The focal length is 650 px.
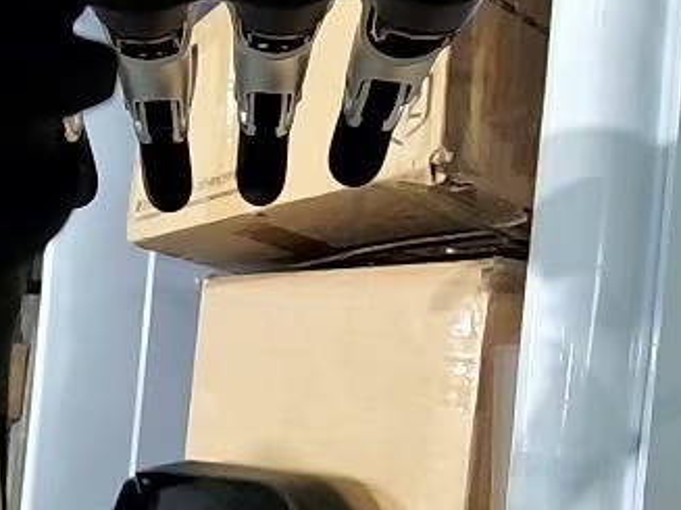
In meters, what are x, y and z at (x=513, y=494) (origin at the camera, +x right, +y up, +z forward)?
(0.043, -0.061, 0.173)

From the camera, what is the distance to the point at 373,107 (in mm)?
143

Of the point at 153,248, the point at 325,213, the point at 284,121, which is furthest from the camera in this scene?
the point at 153,248

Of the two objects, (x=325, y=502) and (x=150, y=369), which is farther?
(x=150, y=369)

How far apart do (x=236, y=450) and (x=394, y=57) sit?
0.301m

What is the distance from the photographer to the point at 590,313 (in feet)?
0.557

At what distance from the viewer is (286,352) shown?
0.355m

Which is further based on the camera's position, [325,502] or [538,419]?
[325,502]

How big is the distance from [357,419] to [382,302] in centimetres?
5.7

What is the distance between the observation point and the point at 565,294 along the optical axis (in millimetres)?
172

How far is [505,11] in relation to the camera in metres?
0.285

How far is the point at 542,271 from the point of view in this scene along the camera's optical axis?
175 millimetres

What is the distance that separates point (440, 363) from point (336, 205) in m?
0.084

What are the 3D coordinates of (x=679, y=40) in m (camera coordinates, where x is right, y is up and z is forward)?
(0.080, 0.051, 0.179)

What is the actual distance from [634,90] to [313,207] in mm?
161

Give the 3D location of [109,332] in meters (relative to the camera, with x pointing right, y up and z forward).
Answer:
(-0.164, -0.055, 0.447)

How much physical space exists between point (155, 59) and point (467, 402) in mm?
193

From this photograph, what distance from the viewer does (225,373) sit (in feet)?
1.292

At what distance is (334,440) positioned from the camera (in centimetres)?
32.1

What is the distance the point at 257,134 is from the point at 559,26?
0.082 meters

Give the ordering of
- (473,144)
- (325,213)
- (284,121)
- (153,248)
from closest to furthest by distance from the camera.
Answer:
(284,121), (473,144), (325,213), (153,248)

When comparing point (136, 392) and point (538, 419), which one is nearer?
point (538, 419)

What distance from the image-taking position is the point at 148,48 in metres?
0.128
